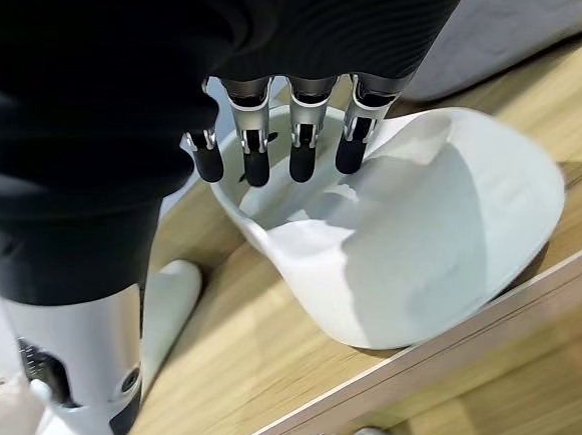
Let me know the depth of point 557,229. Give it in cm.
11.8 centimeters.

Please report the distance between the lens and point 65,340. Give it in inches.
2.4 inches.

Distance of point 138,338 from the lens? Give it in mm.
75 millimeters.

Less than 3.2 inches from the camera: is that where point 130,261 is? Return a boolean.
True

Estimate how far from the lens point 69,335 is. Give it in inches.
2.4 inches.

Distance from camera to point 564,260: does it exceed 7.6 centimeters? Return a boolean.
True

